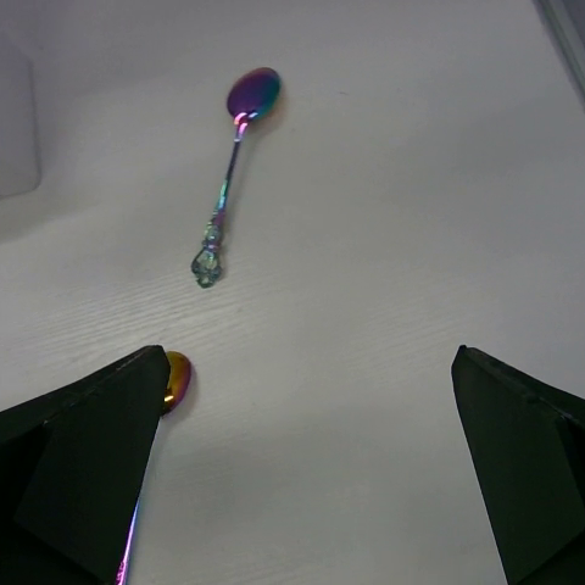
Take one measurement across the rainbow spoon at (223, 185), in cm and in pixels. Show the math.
Actual span ≈ 18.9 cm
Edge pixels: (194, 276), (262, 67)
Apparent span = √((262 - 194)² + (276 - 67)²) = 220 px
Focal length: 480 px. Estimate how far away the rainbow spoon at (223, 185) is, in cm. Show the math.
Depth = focal length · actual span / apparent span = 480 · 18.9 / 220 = 41.2 cm
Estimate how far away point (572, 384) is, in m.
0.340
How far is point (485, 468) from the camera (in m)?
0.121
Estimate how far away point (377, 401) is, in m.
0.354
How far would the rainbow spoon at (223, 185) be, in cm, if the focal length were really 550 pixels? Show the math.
Depth = focal length · actual span / apparent span = 550 · 18.9 / 220 = 47.2 cm
